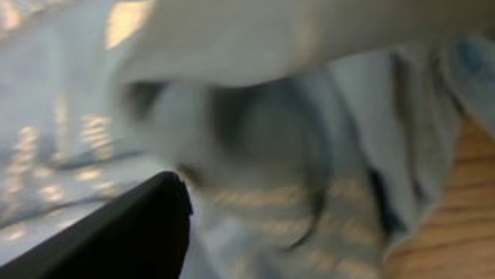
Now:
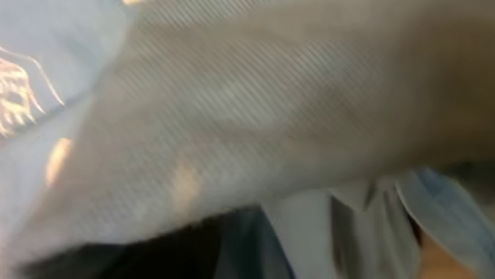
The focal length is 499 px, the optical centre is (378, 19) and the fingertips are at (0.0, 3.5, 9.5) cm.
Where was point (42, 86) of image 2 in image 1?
out of view
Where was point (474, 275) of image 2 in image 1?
out of view
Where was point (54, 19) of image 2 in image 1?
out of view
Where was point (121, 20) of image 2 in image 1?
out of view
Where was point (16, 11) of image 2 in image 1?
out of view
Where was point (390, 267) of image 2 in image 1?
[435, 130]
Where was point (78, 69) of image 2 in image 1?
out of view
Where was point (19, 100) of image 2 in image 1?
out of view
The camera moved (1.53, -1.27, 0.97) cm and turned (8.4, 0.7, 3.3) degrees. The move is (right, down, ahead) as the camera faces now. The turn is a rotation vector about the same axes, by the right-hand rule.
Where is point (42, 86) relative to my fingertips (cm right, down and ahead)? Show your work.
Match in image 1: out of view, so can't triangulate
Depth ≈ 16.6 cm
Right of the camera = (x - centre x) · depth / focal length = (42 - 378) · 16.6 / 499 = -11.2 cm
Down from the camera = (y - centre y) · depth / focal length = (86 - 19) · 16.6 / 499 = 2.2 cm
From the fingertips = (right, down, depth) - fingertips = (-11.2, 2.2, 16.6) - (0.0, 3.5, 9.5) = (-11.2, -1.3, 7.1) cm
If I closed now, would that point be between the fingertips? no
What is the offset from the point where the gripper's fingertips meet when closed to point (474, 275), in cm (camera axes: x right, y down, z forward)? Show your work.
Match in image 1: out of view, so can't triangulate
Depth ≈ 15.4 cm
Right of the camera = (x - centre x) · depth / focal length = (474 - 378) · 15.4 / 499 = 3.0 cm
Down from the camera = (y - centre y) · depth / focal length = (275 - 19) · 15.4 / 499 = 7.9 cm
From the fingertips = (right, down, depth) - fingertips = (3.0, 7.9, 15.4) - (0.0, 3.5, 9.5) = (3.0, 4.4, 5.9) cm
If I closed now, would that point be between the fingertips? no
